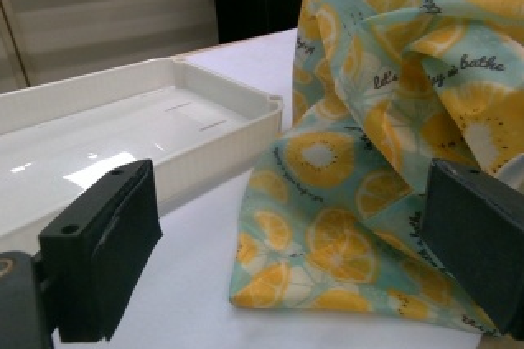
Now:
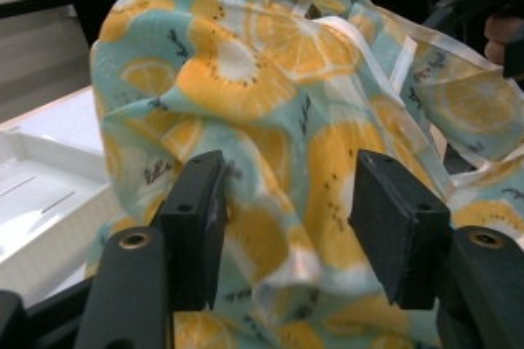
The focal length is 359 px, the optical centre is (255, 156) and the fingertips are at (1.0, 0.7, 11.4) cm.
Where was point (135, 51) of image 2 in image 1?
out of view
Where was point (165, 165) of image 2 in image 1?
[393, 76]
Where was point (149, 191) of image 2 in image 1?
[375, 94]
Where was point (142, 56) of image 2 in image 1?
out of view
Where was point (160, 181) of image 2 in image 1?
[386, 88]
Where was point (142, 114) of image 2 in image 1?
[408, 17]
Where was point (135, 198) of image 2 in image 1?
[362, 98]
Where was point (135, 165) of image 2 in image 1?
[369, 70]
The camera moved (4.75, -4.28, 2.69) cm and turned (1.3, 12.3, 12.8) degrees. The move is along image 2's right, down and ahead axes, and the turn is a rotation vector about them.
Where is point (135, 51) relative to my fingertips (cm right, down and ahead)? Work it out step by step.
In image 1: out of view, so can't triangulate
Estimated depth ≈ 12.9 cm
Right of the camera = (x - centre x) × depth / focal length = (135 - 255) × 12.9 / 359 = -4.3 cm
Down from the camera = (y - centre y) × depth / focal length = (51 - 156) × 12.9 / 359 = -3.8 cm
From the fingertips = (right, down, depth) - fingertips = (-4.3, -3.8, 12.9) - (1.0, 0.7, 11.4) = (-5.3, -4.5, 1.5) cm
Between the fingers? no
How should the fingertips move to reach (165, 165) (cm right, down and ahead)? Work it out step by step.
In image 1: (393, 76)
Lens distortion: small
Without the rotation = (393, 76) rotated by (-1.3, -12.3, -12.8) degrees = (292, 70)
Shift in x = 292 - 165 = 127 px
Pixels from centre = 292 - 255 = 37 px
Depth = (focal length × move right - pixels from centre × move ahead) / shift = (359 × 4.75 - 37 × 2.69) / 127 = (1705.25 - 99.53) / 127 = 1605.72 / 127 = 12.6 cm
Right of the camera = (x - centre x) × depth / focal length = (165 - 255) × 12.6 / 359 = -3.2 cm
Down from the camera = (y - centre y) × depth / focal length = (165 - 156) × 12.6 / 359 = 0.3 cm
From the fingertips = (right, down, depth) - fingertips = (-3.2, 0.3, 12.6) - (1.0, 0.7, 11.4) = (-4.2, -0.4, 1.2) cm
Between the fingers? maybe
